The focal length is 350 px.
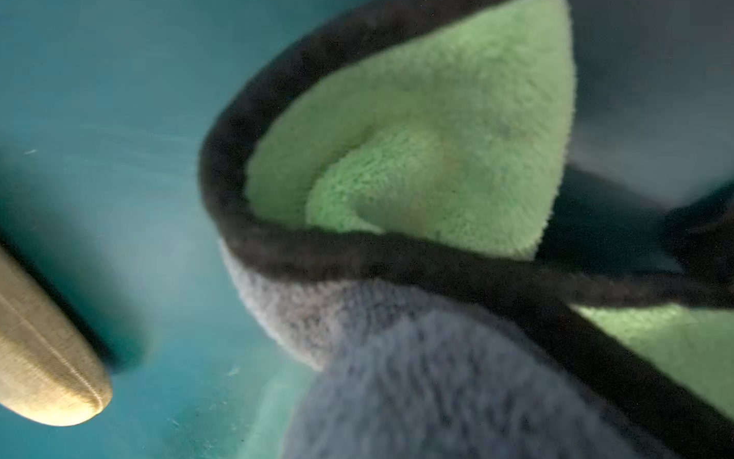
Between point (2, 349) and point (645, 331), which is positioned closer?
point (645, 331)

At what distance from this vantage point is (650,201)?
0.300 feet

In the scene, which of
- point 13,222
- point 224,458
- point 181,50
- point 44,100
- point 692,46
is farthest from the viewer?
point 224,458

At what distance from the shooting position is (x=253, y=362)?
0.19 m

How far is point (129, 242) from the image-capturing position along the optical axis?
0.557ft

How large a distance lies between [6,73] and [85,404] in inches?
6.81

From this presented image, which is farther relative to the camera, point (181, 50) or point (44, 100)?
point (44, 100)

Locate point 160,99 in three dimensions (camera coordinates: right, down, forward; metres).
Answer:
(-0.072, -0.043, 0.126)

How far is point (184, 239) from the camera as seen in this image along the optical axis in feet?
0.52

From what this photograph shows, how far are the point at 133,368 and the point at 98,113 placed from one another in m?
0.16

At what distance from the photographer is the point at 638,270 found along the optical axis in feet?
0.33

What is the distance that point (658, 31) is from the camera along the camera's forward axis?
0.07 metres

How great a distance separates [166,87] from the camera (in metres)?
0.12

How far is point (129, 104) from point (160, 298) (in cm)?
9.3

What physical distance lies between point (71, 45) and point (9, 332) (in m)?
0.15

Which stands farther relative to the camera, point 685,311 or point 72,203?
point 72,203

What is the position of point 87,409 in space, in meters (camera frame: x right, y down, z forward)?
(-0.166, 0.099, 0.223)

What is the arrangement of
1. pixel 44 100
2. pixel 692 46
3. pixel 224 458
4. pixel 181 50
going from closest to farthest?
pixel 692 46, pixel 181 50, pixel 44 100, pixel 224 458

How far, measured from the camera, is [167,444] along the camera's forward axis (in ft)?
0.90

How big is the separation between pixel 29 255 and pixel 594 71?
0.27m

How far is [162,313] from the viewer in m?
0.19

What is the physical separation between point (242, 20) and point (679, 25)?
0.12 meters

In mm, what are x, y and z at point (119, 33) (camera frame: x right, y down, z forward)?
(-82, -61, 119)
